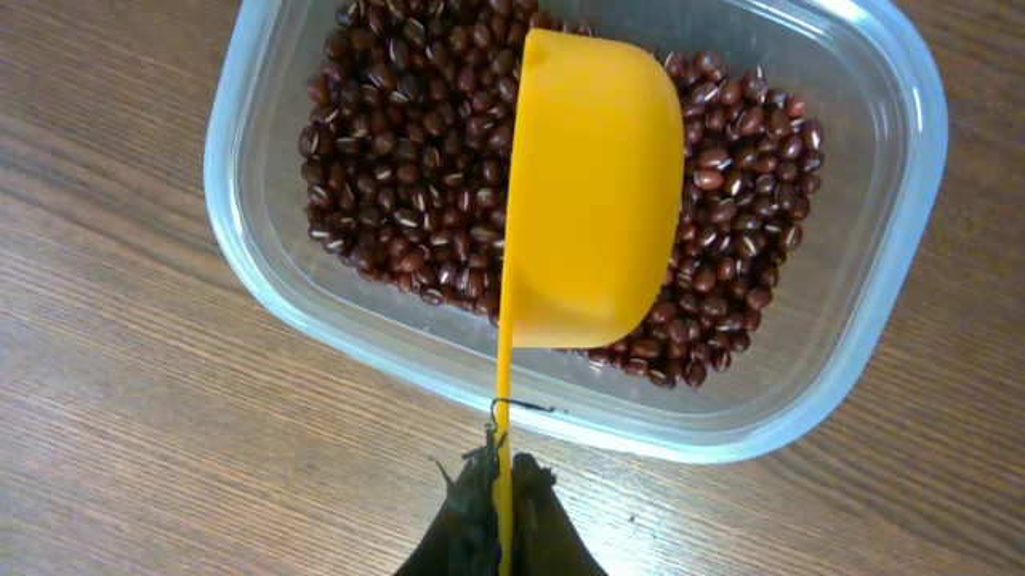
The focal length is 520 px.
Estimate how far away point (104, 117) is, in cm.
18.8
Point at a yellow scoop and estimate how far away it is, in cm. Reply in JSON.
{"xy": [596, 178], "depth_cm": 9.8}
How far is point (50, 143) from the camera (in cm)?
18.9
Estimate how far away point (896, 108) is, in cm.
11.6
